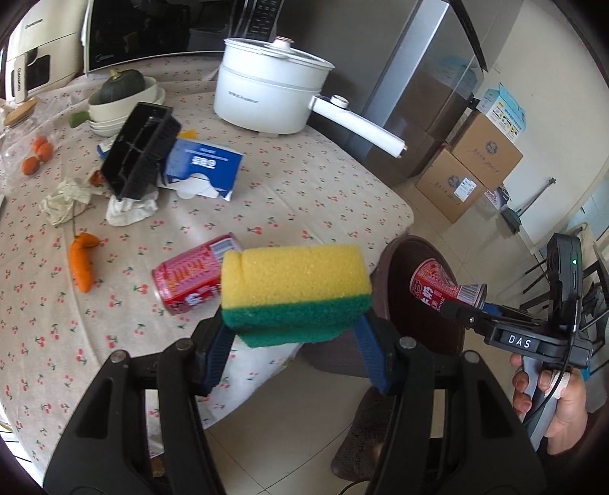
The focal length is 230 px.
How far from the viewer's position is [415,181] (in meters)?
1.216

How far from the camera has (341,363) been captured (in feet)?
1.250

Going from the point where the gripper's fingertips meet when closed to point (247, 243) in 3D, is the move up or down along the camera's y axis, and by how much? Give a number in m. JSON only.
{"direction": "up", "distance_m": 0.031}

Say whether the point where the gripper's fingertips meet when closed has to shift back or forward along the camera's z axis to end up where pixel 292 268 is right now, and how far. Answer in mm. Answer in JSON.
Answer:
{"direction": "back", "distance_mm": 37}

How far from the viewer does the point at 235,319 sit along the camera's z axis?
0.085 metres

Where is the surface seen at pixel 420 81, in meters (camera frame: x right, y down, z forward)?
(0.317, -0.399, 0.427)

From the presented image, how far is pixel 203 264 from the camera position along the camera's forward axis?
7.33 inches

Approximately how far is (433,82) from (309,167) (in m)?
0.493

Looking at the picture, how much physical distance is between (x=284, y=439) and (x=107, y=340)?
0.437 metres

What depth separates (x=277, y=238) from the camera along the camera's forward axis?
0.284 metres

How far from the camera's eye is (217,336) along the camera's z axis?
8.1cm

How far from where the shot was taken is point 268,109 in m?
0.385

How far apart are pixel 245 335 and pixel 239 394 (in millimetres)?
164

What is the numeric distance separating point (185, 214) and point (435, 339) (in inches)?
19.59

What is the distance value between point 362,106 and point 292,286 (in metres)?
0.603

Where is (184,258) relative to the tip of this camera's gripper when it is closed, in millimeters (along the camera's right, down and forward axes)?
(-95, -19, 56)

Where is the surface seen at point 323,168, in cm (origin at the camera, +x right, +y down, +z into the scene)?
(5.4, -13.4, 42.5)

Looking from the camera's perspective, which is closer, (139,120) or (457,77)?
(139,120)

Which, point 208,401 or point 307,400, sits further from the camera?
point 307,400

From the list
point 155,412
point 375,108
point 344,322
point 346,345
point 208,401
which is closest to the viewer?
point 344,322

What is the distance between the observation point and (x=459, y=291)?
0.175 meters

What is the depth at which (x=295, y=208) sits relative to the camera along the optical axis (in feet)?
1.077

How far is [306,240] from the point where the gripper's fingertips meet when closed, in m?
0.170

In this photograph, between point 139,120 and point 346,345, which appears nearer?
point 139,120

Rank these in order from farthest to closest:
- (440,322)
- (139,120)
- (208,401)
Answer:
1. (440,322)
2. (139,120)
3. (208,401)

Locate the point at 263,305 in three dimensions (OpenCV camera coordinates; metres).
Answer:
(-0.011, 0.024, 0.084)

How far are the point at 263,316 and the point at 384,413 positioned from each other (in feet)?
1.724
